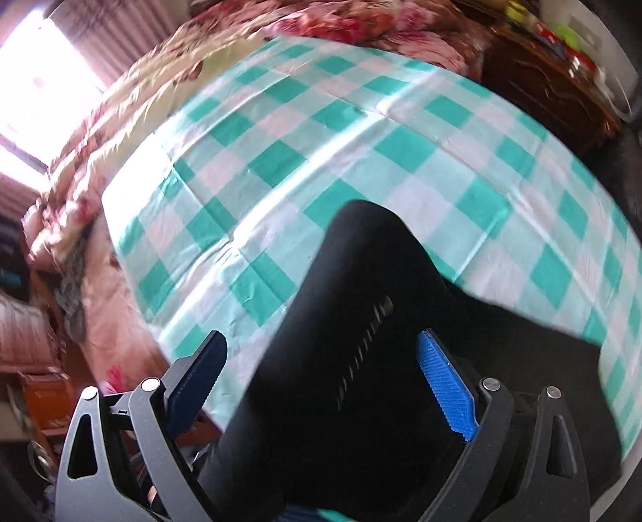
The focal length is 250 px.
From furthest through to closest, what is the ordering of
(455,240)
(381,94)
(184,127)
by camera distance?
(184,127) → (381,94) → (455,240)

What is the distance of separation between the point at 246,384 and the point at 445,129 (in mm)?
378

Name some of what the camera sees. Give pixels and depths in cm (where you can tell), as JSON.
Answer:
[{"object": "checkered cloth", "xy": [341, 133], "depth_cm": 28.4}, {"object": "dark wooden cabinet", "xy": [542, 80]}, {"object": "floral quilt", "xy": [104, 133]}, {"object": "bright window", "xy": [36, 80]}, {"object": "black pants", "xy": [353, 321]}]

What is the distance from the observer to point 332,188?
0.849 feet

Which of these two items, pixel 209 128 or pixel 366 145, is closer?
pixel 366 145

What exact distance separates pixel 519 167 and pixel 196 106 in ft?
1.767

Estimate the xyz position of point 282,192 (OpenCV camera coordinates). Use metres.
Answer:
(-0.046, -0.084, 0.272)

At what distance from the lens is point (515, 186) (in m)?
0.218

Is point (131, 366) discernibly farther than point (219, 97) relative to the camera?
Yes

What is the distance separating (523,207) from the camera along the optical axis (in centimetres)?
21.0

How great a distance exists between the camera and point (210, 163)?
0.303 metres

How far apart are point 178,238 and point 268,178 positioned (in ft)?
0.460

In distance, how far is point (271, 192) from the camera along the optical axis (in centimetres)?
27.7

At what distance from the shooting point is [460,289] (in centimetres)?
20.1

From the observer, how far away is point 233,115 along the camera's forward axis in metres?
0.323

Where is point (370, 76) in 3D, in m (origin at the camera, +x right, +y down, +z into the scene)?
(0.080, -0.317, 0.320)

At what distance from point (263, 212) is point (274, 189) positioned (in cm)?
3.2

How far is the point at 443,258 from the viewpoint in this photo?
0.711 ft
